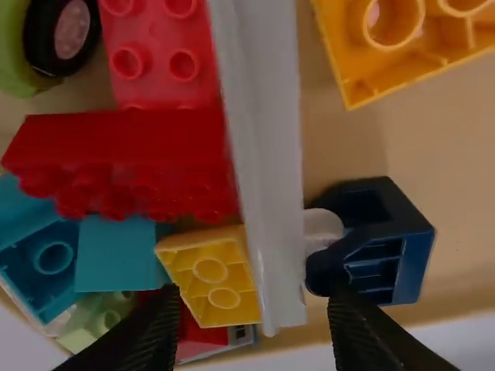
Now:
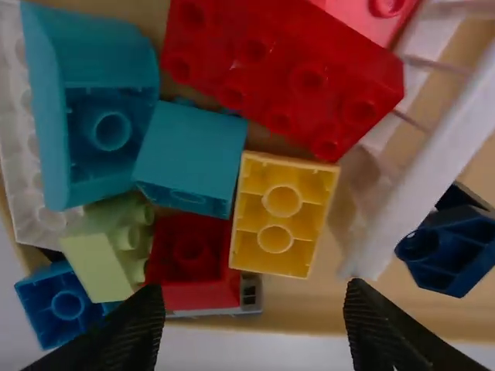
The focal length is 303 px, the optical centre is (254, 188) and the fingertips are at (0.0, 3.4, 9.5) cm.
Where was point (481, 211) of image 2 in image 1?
[378, 227]
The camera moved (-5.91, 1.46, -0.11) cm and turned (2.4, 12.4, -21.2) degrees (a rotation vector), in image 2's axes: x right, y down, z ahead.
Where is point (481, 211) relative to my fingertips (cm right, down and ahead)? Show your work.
In image 1: (378, 227)
Lens distortion: small
Corrected for the turn = (378, 227) rotated by (-2.4, -12.4, 21.2) degrees = (286, 266)
Parallax in x = 286 - 481 = -195 px
Pixels from centre = 286 - 254 = 32 px
Depth = (focal length × move right - pixels from centre × move ahead) / parallax = (303 × (-5.91) - 32 × (-0.11)) / (-195) = (-1790.73 - (-3.52)) / (-195) = -1787.21 / (-195) = 9.2 cm
Right of the camera = (x - centre x) × depth / focal length = (481 - 254) × 9.2 / 303 = 6.9 cm
Down from the camera = (y - centre y) × depth / focal length = (211 - 188) × 9.2 / 303 = 0.7 cm
Offset = (right, down, depth) - fingertips = (6.9, 0.7, 9.2) - (0.0, 3.4, 9.5) = (6.9, -2.7, -0.3) cm
Between the fingers? no
